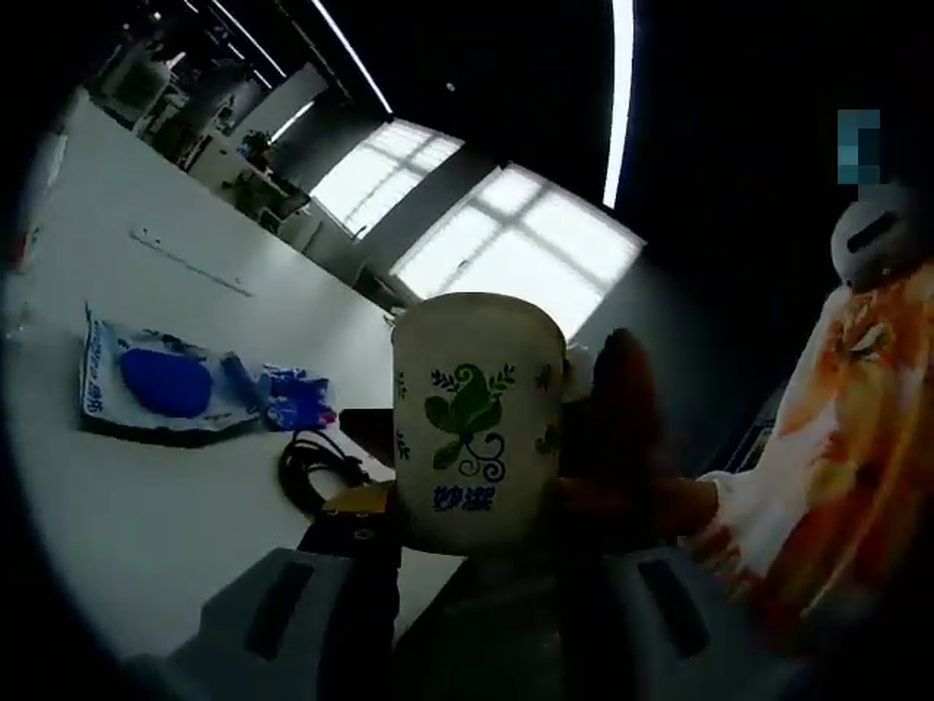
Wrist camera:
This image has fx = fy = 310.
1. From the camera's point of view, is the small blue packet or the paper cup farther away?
the small blue packet
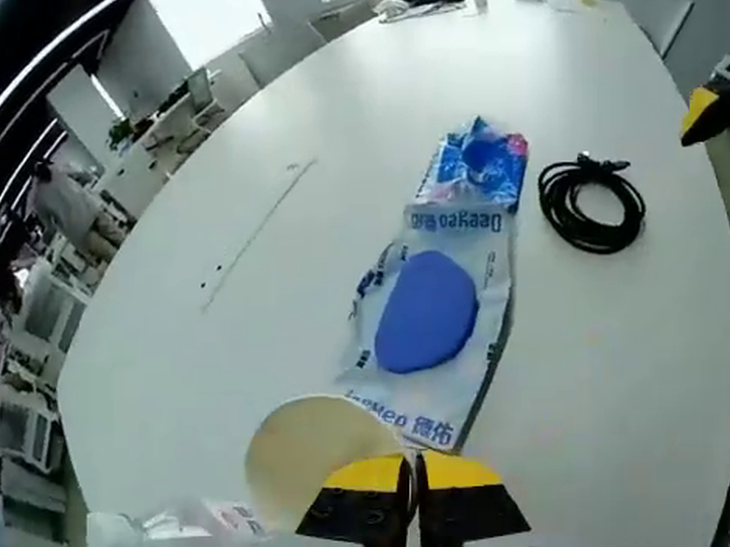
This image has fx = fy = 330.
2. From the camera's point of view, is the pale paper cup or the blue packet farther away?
the blue packet
